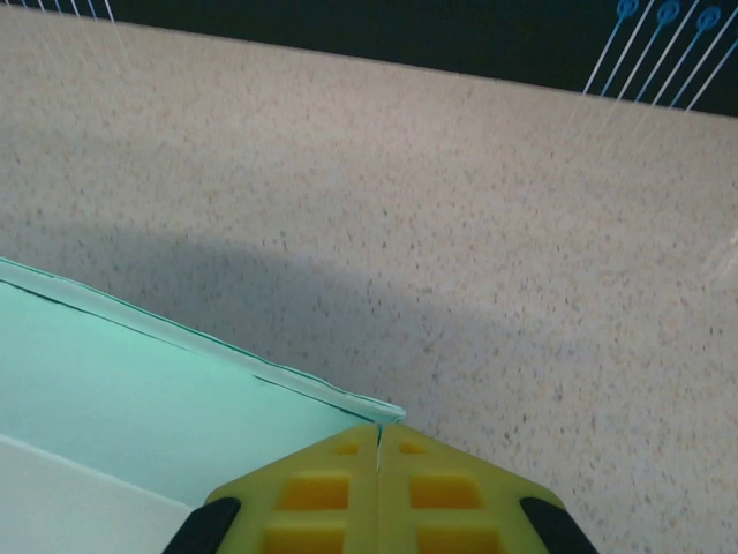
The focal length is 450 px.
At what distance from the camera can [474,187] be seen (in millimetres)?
368

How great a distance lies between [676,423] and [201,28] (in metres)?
0.536

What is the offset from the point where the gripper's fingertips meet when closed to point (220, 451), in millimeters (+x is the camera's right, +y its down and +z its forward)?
(-39, 8, 19)

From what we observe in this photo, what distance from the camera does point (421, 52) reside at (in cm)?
45.7

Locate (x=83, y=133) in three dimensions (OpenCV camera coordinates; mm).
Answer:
(-234, -121, 364)

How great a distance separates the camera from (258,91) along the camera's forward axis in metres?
0.419

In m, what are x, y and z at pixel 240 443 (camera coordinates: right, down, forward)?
(-0.032, 0.040, 0.112)

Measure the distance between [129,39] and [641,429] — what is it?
0.555 meters

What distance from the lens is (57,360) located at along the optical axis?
11.6cm

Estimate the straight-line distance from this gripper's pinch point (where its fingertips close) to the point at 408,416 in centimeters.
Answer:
16.4

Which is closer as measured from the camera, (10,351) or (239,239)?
(10,351)

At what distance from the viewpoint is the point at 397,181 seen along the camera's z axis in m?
0.363

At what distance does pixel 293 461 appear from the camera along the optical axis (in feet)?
0.245

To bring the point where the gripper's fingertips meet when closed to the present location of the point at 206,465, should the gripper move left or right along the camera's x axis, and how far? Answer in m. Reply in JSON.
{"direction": "left", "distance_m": 0.042}

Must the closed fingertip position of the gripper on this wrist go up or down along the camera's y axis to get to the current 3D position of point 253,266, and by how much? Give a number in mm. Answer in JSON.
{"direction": "up", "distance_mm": 45}

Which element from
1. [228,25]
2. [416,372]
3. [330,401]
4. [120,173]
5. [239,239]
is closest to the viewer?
[330,401]

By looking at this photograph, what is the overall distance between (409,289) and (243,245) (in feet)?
0.387

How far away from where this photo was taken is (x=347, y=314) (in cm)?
28.6

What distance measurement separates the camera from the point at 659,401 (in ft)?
0.885

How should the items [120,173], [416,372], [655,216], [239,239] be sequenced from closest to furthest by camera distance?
[416,372]
[239,239]
[120,173]
[655,216]

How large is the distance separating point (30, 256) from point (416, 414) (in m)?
0.265

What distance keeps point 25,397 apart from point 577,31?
1.636ft

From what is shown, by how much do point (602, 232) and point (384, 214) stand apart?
6.74 inches

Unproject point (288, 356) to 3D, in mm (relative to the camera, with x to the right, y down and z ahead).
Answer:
(-48, 44, 266)

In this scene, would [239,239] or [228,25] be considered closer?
[239,239]

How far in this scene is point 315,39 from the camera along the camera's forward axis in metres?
0.461
